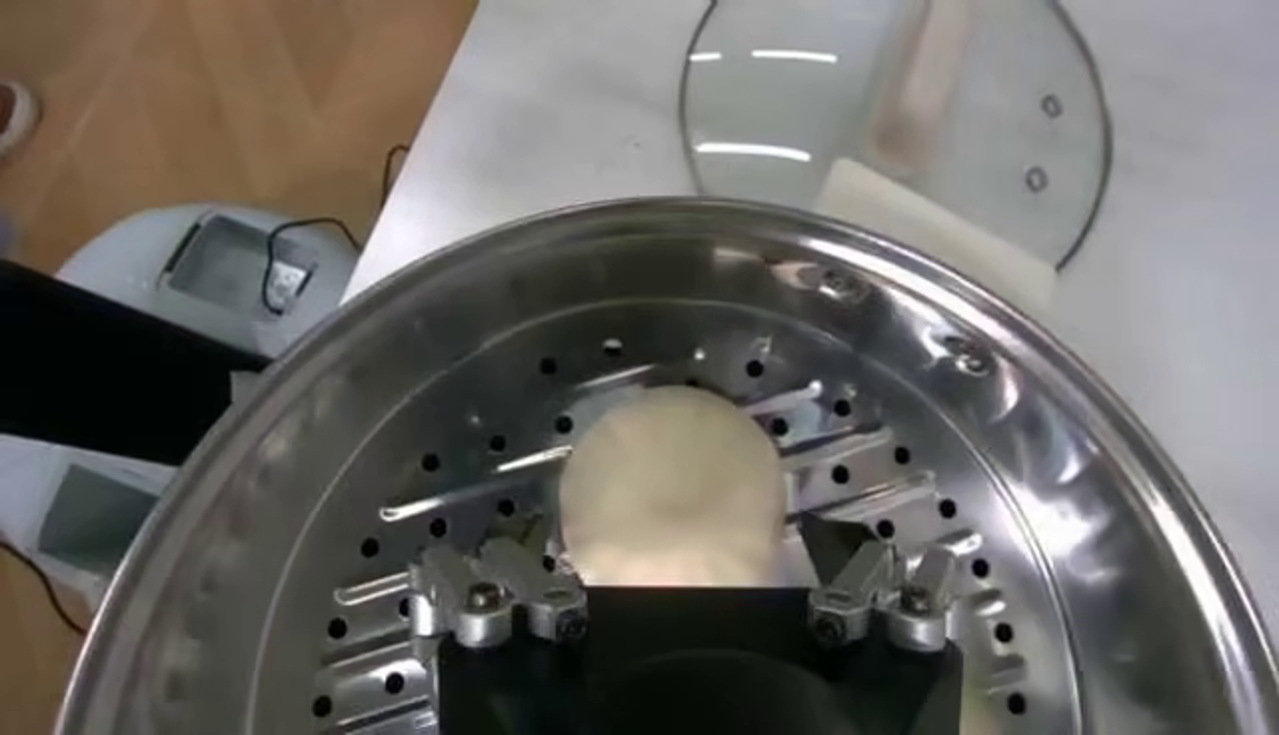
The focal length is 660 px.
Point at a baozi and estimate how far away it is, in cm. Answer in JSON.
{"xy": [670, 482], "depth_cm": 20.0}
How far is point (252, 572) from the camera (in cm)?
20.5
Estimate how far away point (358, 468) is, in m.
0.236
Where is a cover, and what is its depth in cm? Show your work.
Location: (880, 100)
Opposite edges: (682, 134), (1110, 134)
Size in pixels = 1110 - 682 = 428 px
Actual size ≈ 28.8 cm
Depth = focal length × actual size / size in pixels = 660 × 28.8 / 428 = 44.4 cm
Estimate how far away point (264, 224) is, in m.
0.972
